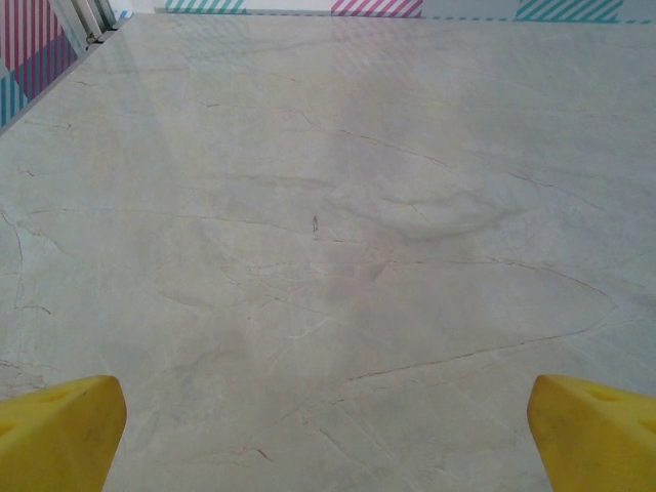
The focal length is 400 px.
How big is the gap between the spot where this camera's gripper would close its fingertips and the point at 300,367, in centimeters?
6.6

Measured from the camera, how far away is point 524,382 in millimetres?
150

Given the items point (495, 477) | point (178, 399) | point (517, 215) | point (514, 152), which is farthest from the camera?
point (514, 152)

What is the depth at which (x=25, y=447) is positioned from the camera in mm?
64

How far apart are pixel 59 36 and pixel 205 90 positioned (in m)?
0.23

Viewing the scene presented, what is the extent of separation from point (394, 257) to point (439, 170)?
70 mm

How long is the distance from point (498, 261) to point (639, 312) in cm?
5.8

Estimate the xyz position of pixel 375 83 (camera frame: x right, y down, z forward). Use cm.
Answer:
(3.9, -11.9, 29.2)

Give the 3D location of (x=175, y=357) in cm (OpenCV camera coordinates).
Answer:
(-5.9, 4.4, 16.2)

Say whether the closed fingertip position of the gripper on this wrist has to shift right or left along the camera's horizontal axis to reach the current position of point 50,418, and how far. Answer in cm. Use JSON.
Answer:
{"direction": "left", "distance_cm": 4.9}

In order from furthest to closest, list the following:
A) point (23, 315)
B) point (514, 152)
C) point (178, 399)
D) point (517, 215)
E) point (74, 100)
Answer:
1. point (74, 100)
2. point (514, 152)
3. point (517, 215)
4. point (23, 315)
5. point (178, 399)

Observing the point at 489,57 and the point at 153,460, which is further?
the point at 489,57

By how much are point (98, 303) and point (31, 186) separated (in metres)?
0.11

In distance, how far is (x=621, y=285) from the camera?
17.6cm

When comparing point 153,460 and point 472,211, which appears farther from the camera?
point 472,211

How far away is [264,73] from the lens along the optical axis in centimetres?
30.8

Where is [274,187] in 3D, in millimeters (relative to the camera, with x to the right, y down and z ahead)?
(-27, -34, 225)

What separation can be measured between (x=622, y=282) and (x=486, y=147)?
0.10m

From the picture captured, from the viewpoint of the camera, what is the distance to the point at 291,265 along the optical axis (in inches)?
7.45

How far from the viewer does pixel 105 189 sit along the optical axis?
229 mm

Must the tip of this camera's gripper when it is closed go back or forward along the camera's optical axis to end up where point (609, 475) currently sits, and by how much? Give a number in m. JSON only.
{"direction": "back", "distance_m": 0.024}

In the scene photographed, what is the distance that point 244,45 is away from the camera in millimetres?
340

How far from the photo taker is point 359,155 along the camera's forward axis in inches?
9.44

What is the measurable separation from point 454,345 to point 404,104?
0.18 m

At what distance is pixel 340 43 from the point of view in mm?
336

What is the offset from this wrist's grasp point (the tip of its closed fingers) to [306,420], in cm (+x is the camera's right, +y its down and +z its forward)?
(-0.6, 2.7, 5.2)

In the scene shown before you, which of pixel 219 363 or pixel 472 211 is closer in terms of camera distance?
pixel 219 363
